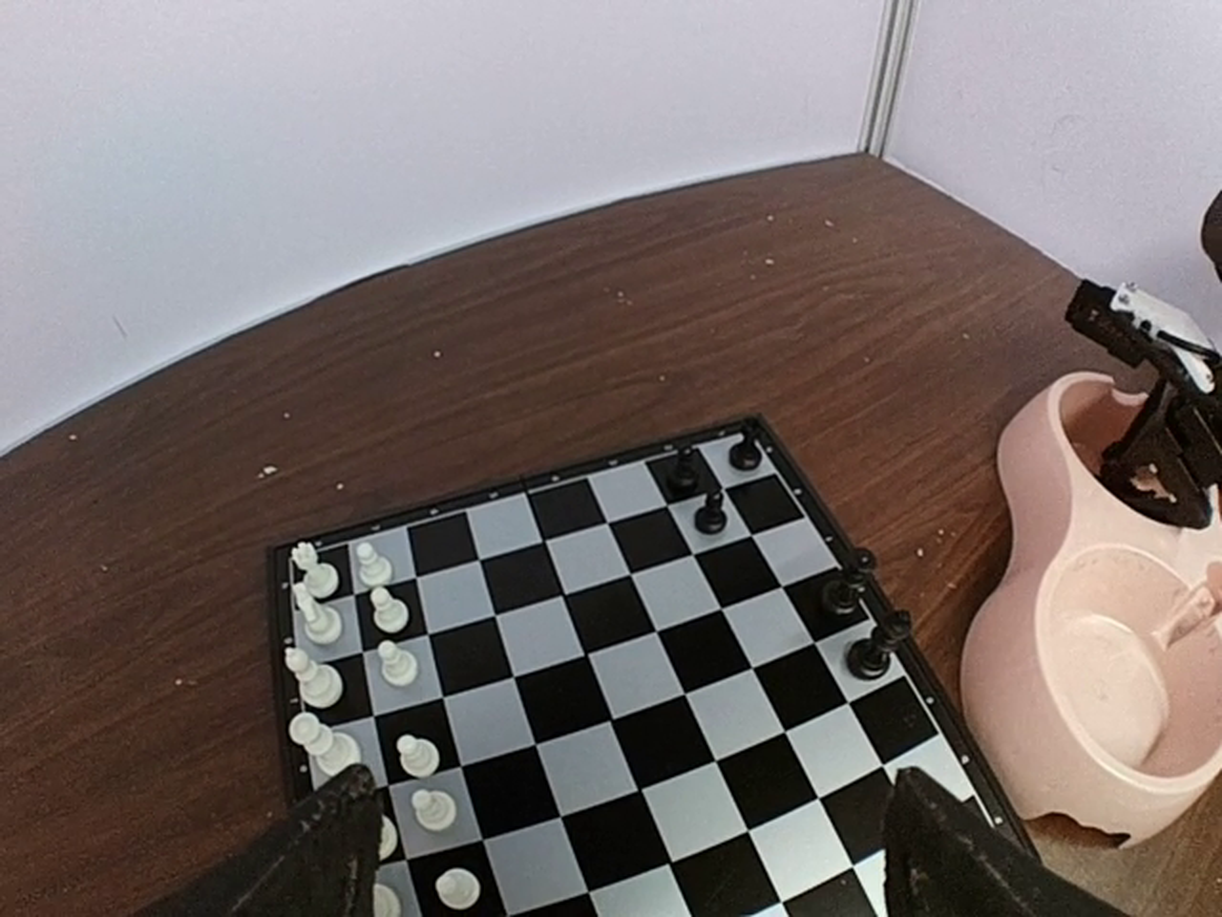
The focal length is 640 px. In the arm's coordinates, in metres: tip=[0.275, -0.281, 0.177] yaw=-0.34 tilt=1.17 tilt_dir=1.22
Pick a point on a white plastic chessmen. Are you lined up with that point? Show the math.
White plastic chessmen: pixel (319, 682)
Spot straight below the gripper: (627, 896)
Offset right in the picture ≈ -0.131 m
Offset up in the picture ≈ 0.074 m
Picture right, in the arm's axes = (cos(yaw), sin(yaw)) = (cos(-0.34), sin(-0.34)) = (0.943, -0.333)
Picture up, in the arm's axes = (-sin(yaw), cos(yaw)) = (0.333, 0.943)
Move = offset right × picture right + offset up × picture up = -0.131 × (0.943, -0.333) + 0.074 × (0.333, 0.943) = (-0.099, 0.113) m
New position = tip + move = (0.275, -0.281) + (-0.099, 0.113) = (0.176, -0.168) m
Length of the move = √((-0.099)² + 0.113²) = 0.150 m
Lined up (within 0.02 m)? 0.150 ≥ 0.02, so no
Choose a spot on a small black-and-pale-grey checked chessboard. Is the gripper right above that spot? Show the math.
Small black-and-pale-grey checked chessboard: pixel (642, 707)
Spot straight below the gripper: (627, 896)
Offset right in the picture ≈ 0.005 m
Offset up in the picture ≈ 0.078 m
Picture right, in the arm's axes = (cos(yaw), sin(yaw)) = (cos(-0.34), sin(-0.34)) = (0.943, -0.333)
Picture up, in the arm's axes = (-sin(yaw), cos(yaw)) = (0.333, 0.943)
Move = offset right × picture right + offset up × picture up = 0.005 × (0.943, -0.333) + 0.078 × (0.333, 0.943) = (0.031, 0.072) m
New position = tip + move = (0.275, -0.281) + (0.031, 0.072) = (0.306, -0.209) m
Length of the move = √(0.031² + 0.072²) = 0.078 m
Lined up (within 0.02 m)? 0.078 ≥ 0.02, so no
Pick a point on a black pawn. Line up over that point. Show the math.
Black pawn: pixel (867, 654)
Spot straight below the gripper: (627, 896)
Offset right in the picture ≈ 0.101 m
Offset up in the picture ≈ 0.094 m
Picture right, in the arm's axes = (cos(yaw), sin(yaw)) = (cos(-0.34), sin(-0.34)) = (0.943, -0.333)
Picture up, in the arm's axes = (-sin(yaw), cos(yaw)) = (0.333, 0.943)
Move = offset right × picture right + offset up × picture up = 0.101 × (0.943, -0.333) + 0.094 × (0.333, 0.943) = (0.127, 0.055) m
New position = tip + move = (0.275, -0.281) + (0.127, 0.055) = (0.402, -0.226) m
Length of the move = √(0.127² + 0.055²) = 0.138 m
Lined up already (within 0.02 m)? 0.138 ≥ 0.02, so no
